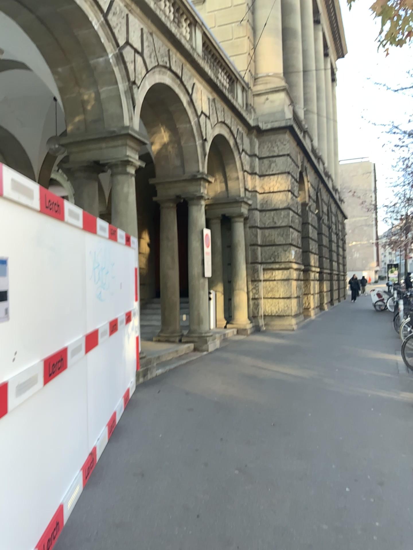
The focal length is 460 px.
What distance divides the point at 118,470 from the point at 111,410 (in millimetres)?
1125

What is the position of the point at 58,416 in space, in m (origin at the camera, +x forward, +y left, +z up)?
(2.88, 0.92, -0.93)

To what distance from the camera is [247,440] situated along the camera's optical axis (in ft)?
14.0

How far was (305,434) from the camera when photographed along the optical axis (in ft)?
14.4

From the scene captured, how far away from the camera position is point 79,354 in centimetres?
344

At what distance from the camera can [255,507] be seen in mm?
3092

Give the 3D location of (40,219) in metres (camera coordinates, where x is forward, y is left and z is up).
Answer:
(2.57, 0.92, 0.28)

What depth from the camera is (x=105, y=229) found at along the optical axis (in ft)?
15.5

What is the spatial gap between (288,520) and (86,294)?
2142 mm

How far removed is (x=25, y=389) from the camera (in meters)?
2.33

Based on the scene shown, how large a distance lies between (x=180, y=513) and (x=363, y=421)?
2487 millimetres

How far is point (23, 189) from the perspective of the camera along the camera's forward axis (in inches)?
89.1

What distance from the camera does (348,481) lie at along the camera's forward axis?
345cm

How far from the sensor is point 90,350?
3775mm

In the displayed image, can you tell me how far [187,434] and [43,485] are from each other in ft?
6.67

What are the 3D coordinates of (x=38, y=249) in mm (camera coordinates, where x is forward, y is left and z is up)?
(2514, 911, 108)
